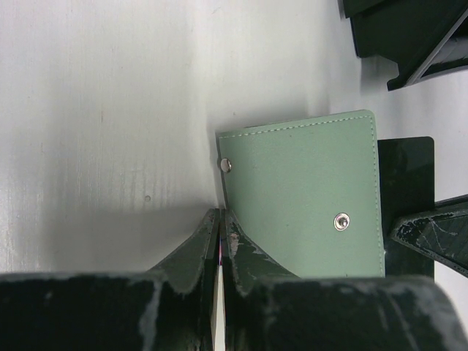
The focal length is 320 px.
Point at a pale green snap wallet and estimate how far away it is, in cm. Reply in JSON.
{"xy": [301, 164], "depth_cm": 14.7}
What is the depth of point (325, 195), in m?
0.15
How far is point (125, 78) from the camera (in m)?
0.13
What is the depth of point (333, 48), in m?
0.20
